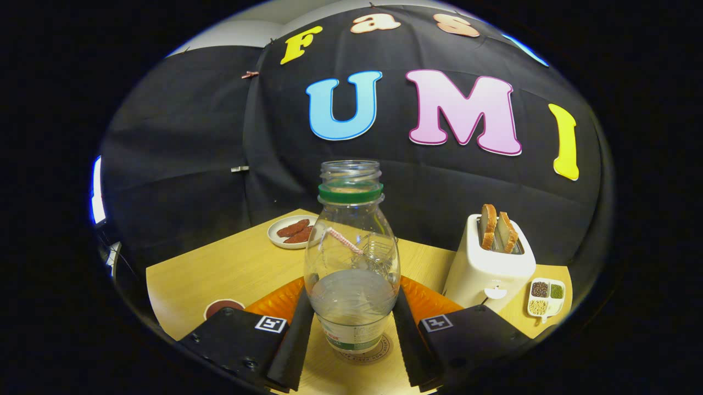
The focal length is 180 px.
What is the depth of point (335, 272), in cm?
8.9
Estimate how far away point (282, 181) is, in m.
0.848
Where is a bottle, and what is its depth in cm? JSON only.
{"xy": [351, 263], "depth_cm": 8.8}
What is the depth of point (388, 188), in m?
0.565
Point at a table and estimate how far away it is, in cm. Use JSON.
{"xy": [219, 269], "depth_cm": 35.4}
